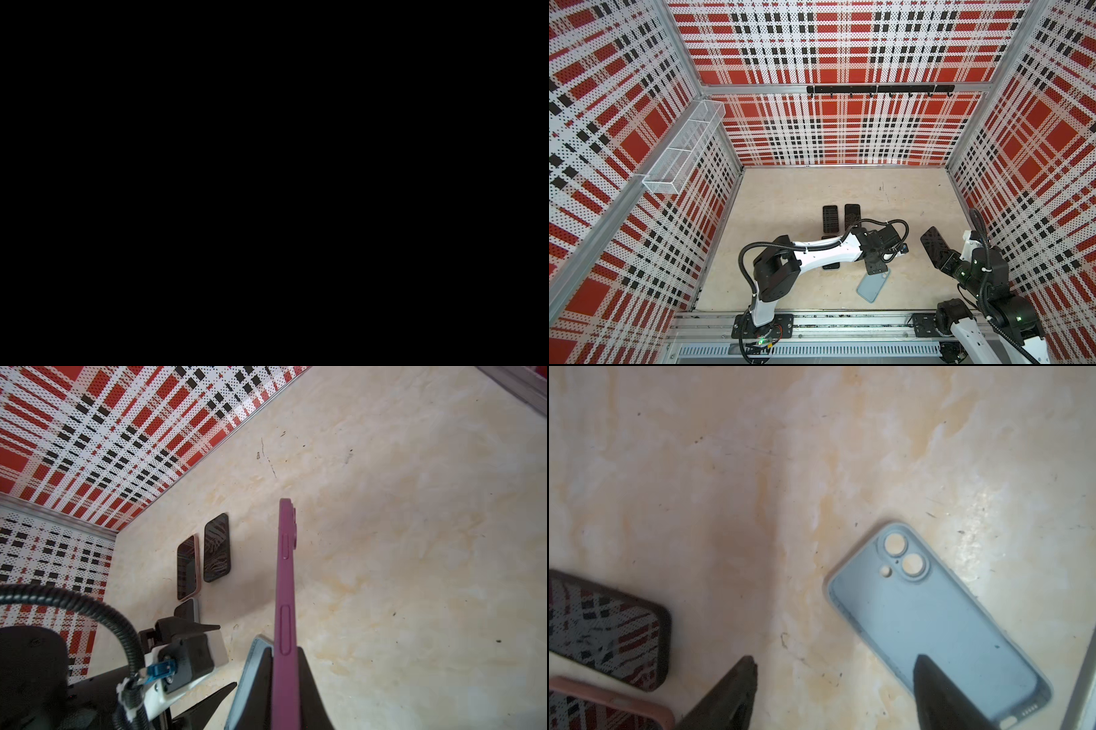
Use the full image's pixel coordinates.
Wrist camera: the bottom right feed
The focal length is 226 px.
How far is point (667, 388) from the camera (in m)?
0.172
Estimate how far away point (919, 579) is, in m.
0.154
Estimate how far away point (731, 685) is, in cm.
7.4
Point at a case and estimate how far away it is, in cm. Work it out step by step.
Location: (936, 620)
Opposite edges: (858, 549), (1013, 725)
Apparent span = √((1013 - 858)² + (725 - 549)²) = 235 px
True span ≈ 15.4 cm
Depth = focal length · true span / apparent span = 226 · 15.4 / 235 = 14.8 cm
